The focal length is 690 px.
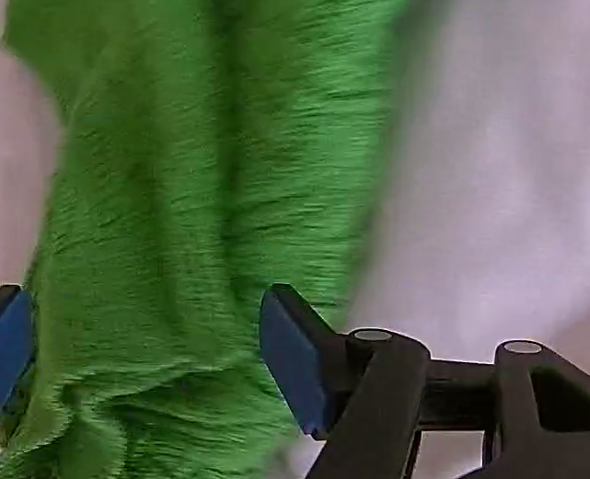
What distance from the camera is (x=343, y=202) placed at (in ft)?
0.611

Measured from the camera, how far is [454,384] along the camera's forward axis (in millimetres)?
98

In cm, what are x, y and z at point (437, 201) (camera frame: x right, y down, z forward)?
(3.9, -1.0, 18.7)

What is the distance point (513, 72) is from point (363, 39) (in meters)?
0.042

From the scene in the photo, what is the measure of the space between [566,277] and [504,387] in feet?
0.299

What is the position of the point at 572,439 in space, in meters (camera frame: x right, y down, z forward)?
(0.032, 0.023, 0.072)

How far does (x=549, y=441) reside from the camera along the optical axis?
72mm

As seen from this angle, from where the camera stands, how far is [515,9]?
17.4 cm

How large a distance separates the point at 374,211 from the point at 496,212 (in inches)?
1.42

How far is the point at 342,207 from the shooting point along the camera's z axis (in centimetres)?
18.6

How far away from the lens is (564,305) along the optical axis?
17.1 cm

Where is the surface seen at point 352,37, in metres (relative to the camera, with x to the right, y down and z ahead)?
(0.016, -0.051, 0.171)

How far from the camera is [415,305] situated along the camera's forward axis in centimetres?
19.1

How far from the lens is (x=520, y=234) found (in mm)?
176

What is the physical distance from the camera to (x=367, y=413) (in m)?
0.081
